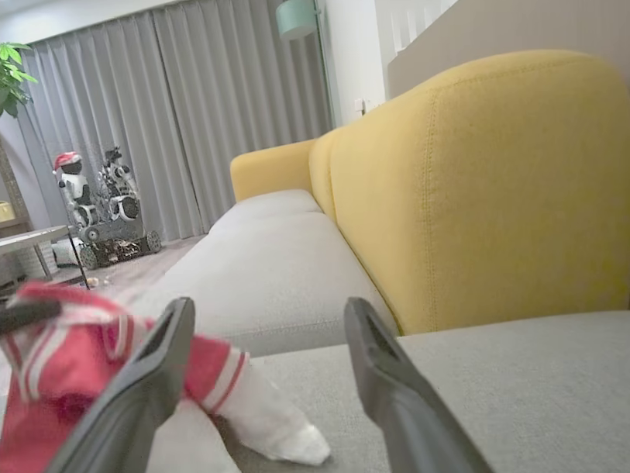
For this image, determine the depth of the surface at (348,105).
That's 2.79 meters.

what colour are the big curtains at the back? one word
grey

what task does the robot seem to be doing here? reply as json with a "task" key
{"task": "handling a cloth on the sofa"}

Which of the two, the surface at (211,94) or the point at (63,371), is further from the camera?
The surface at (211,94) lies farther out.

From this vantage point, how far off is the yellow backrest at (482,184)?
0.53 meters or so.

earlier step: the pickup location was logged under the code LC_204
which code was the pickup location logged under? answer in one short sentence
the pickup location was logged under LC_204.

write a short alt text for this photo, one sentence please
a gripper's view along a sofa in a living room, with a striped cloth close by and robots near the curtains.

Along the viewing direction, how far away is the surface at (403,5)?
The surface at (403,5) sits about 1.76 meters away.

